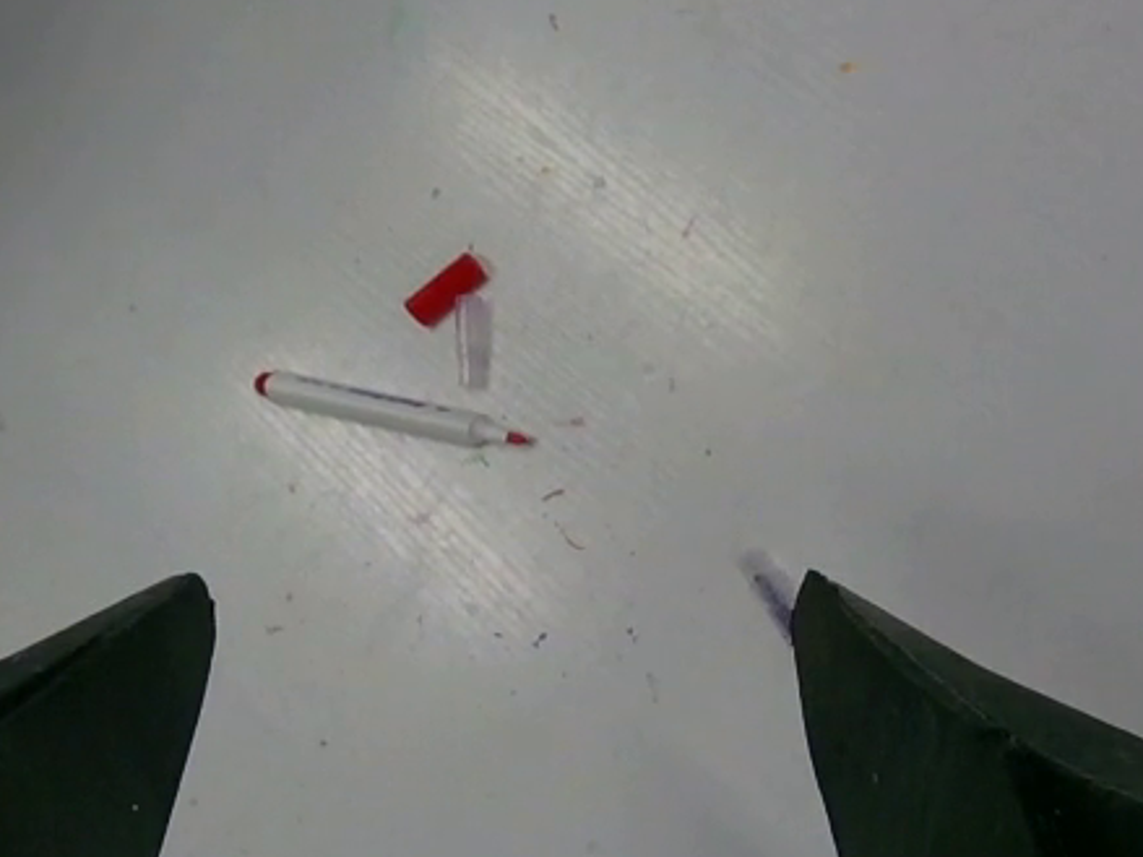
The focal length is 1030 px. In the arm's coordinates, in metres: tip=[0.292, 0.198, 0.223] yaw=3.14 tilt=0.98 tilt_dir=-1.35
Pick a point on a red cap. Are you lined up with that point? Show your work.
Red cap: pixel (446, 290)
Going straight down, the gripper lands at: (717, 567)
Offset right in the image ≈ -0.097 m
Offset up in the image ≈ 0.102 m
Image right, in the arm's axes = (cos(yaw), sin(yaw)) = (cos(3.14), sin(3.14)) = (-1.000, 0.002)
Image up, in the arm's axes = (-sin(yaw), cos(yaw)) = (-0.002, -1.000)
Move = offset right * image right + offset up * image up = -0.097 * (-1.000, 0.002) + 0.102 * (-0.002, -1.000) = (0.097, -0.102) m
New position = tip + move = (0.292, 0.198) + (0.097, -0.102) = (0.389, 0.096) m
Length of the move = sqrt(0.097^2 + (-0.102)^2) = 0.141 m
Lined up (within 0.02 m)? 0.141 >= 0.02, so no
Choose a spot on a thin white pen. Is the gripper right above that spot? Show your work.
Thin white pen: pixel (389, 407)
Going straight down, the gripper lands at: (717, 567)
Offset right in the image ≈ -0.119 m
Offset up in the image ≈ 0.059 m
Image right, in the arm's axes = (cos(yaw), sin(yaw)) = (cos(3.14), sin(3.14)) = (-1.000, 0.002)
Image up, in the arm's axes = (-sin(yaw), cos(yaw)) = (-0.002, -1.000)
Move = offset right * image right + offset up * image up = -0.119 * (-1.000, 0.002) + 0.059 * (-0.002, -1.000) = (0.119, -0.059) m
New position = tip + move = (0.292, 0.198) + (0.119, -0.059) = (0.411, 0.139) m
Length of the move = sqrt(0.119^2 + (-0.059)^2) = 0.133 m
Lined up (within 0.02 m)? 0.133 >= 0.02, so no
